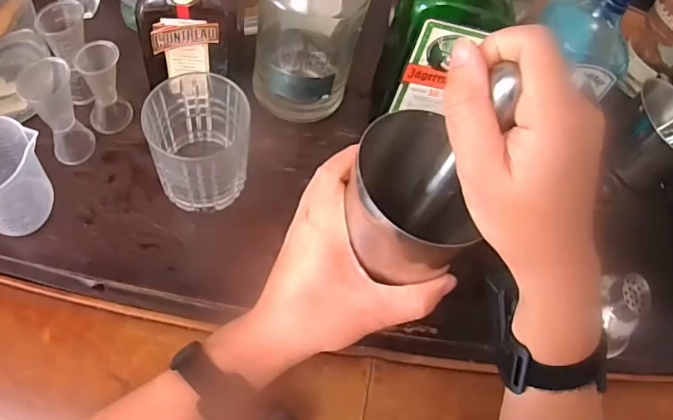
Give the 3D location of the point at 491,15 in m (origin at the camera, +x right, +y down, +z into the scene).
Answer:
(0.129, -0.153, 0.377)

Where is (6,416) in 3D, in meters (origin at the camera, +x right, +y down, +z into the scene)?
(-0.254, 0.170, 0.320)

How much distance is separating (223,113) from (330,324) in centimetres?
21.0

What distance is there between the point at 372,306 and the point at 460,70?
150mm

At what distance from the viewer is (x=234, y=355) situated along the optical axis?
301 millimetres

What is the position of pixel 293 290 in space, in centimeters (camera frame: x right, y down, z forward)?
(-2.5, 4.7, 30.0)

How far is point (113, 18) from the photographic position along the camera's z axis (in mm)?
522

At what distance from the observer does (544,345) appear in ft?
0.846

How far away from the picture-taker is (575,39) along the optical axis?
0.390m

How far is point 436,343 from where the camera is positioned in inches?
15.76

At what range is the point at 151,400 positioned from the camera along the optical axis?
299mm

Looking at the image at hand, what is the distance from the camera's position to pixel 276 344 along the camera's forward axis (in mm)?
300

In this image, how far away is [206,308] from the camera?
0.398 metres

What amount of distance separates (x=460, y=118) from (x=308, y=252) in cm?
12.8

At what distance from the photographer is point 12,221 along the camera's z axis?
378 mm
